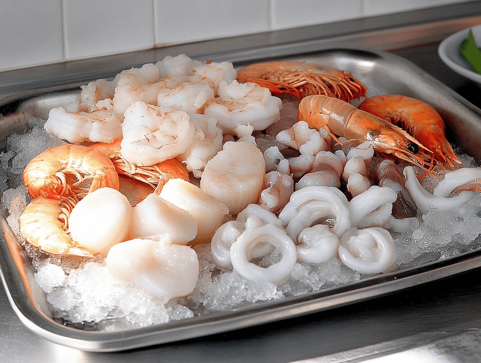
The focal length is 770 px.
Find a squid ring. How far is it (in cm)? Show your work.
Location: (260, 238)
Edge pixels: (230, 250), (296, 259)
Size in the image = sqrt((296 - 230)**2 + (259 - 250)**2) = 67 px
True size ~ 3.9 cm
Distance = focal length * true size / size in the image = 770 * 3.9 / 67 = 44.8 cm
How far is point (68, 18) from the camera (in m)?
0.667
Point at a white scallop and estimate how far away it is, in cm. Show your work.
Location: (100, 220)
Edge pixels: (79, 243), (123, 194)
Size in the image = sqrt((123 - 79)**2 + (243 - 194)**2) = 66 px
True size ~ 3.8 cm
Distance = focal length * true size / size in the image = 770 * 3.8 / 66 = 44.3 cm
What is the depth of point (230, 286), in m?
0.442
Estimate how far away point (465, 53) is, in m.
0.694
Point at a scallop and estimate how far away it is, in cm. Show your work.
Location: (235, 176)
Edge pixels: (224, 203), (248, 142)
Size in the image = sqrt((248 - 224)**2 + (203 - 142)**2) = 66 px
True size ~ 4.3 cm
Distance = focal length * true size / size in the image = 770 * 4.3 / 66 = 50.2 cm
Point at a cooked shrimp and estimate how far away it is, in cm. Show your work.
Location: (362, 128)
Edge pixels: (300, 102), (430, 157)
Size in the image = sqrt((430 - 300)**2 + (157 - 102)**2) = 141 px
True size ~ 10.6 cm
Distance = focal length * true size / size in the image = 770 * 10.6 / 141 = 57.9 cm
